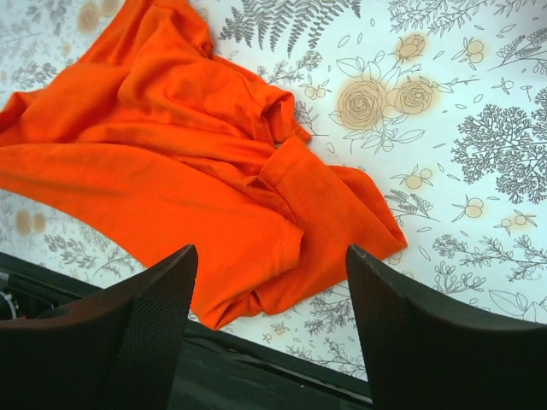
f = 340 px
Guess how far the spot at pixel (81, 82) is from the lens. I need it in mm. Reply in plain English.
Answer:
In camera coordinates, the spot at pixel (81, 82) has a depth of 368 mm.
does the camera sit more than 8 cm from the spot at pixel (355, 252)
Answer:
yep
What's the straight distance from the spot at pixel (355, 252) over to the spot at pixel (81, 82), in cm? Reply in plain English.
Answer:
The vector from the spot at pixel (355, 252) to the spot at pixel (81, 82) has a length of 37 cm.
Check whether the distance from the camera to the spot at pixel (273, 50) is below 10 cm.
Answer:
nope
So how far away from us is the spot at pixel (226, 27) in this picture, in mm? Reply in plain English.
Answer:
The spot at pixel (226, 27) has a depth from the camera of 331 mm.
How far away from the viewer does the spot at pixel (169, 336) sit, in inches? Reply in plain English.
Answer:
The distance between the lens and the spot at pixel (169, 336) is 4 in.
